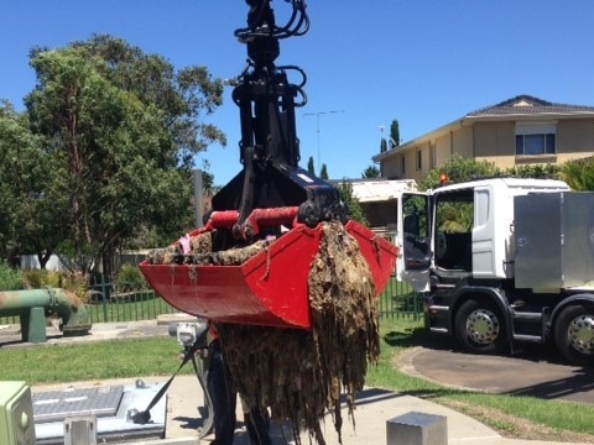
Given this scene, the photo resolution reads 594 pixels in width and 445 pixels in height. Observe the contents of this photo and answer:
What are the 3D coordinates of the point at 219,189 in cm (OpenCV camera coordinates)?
(-47, -20, 460)

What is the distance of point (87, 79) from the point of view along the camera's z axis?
22.9 meters

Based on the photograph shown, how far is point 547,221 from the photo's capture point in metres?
10.8

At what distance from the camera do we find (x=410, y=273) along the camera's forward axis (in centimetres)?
1301

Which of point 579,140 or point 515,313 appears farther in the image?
point 579,140

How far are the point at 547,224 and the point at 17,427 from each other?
8839mm

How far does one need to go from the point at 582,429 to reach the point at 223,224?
4.02 metres

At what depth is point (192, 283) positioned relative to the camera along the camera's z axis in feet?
12.5

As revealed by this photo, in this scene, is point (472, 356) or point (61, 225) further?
point (61, 225)

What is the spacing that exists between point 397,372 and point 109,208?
15.5 metres

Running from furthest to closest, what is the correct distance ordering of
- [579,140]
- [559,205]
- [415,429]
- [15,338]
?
[579,140] → [15,338] → [559,205] → [415,429]

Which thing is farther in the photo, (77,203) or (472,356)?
(77,203)

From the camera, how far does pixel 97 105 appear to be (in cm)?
2297

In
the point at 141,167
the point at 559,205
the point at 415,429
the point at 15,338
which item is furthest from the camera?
the point at 141,167

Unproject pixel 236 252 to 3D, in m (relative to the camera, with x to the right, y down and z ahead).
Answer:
(-0.29, 0.15, 3.60)

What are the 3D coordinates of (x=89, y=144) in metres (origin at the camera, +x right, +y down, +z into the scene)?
(-6.44, -2.44, 23.37)

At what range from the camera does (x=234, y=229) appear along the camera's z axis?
13.8 ft

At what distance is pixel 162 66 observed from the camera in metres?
32.3

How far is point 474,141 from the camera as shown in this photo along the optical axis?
102ft

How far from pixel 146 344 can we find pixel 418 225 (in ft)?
17.0

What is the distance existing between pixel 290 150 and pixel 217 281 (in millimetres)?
1126

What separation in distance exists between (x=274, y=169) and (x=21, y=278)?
18176 mm

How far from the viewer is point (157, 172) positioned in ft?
78.1
